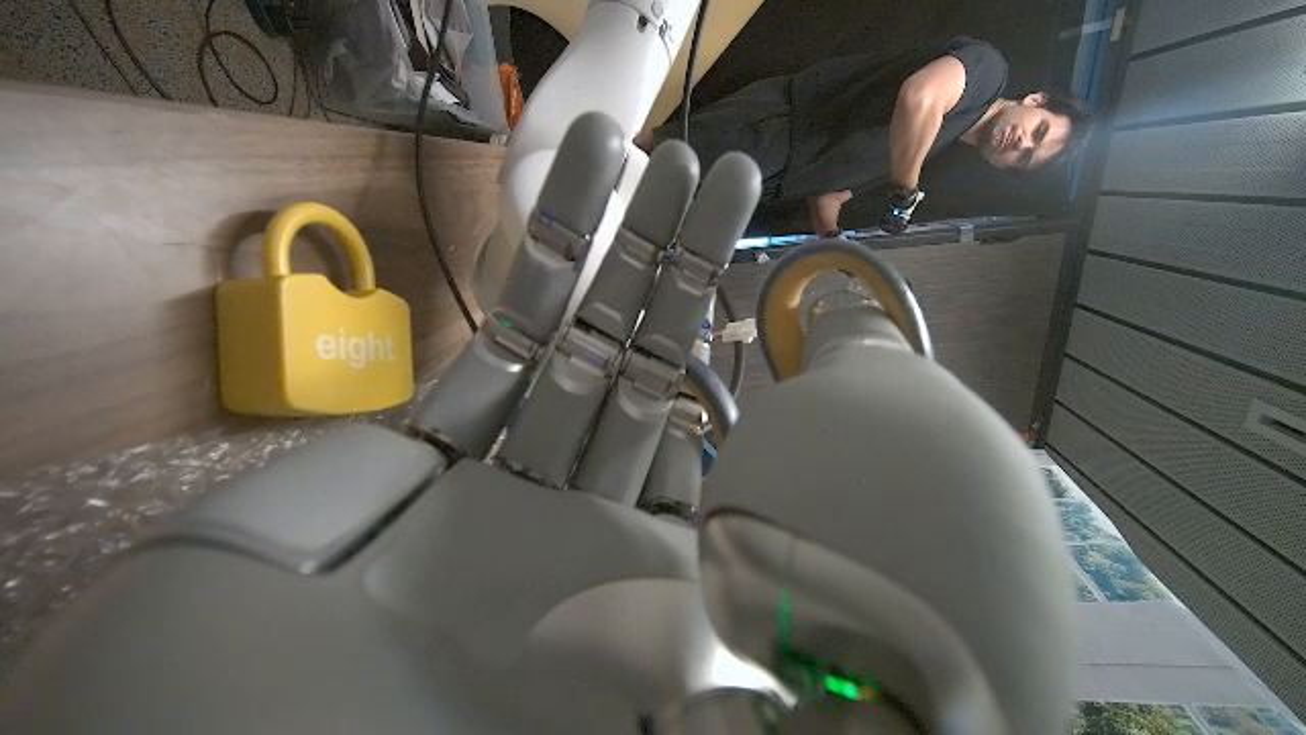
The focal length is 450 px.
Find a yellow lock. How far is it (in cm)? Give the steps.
Position in the image: (315, 339)
Endpoints: (309, 202), (317, 412)
Apparent size = sqrt((317 - 309)^2 + (412 - 202)^2) = 210 px
Real size ≈ 7.9 cm
Distance = focal length * real size / apparent size = 450 * 7.9 / 210 = 16.9 cm
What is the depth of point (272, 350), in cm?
15.9
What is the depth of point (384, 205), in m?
0.25
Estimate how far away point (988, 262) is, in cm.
181.2
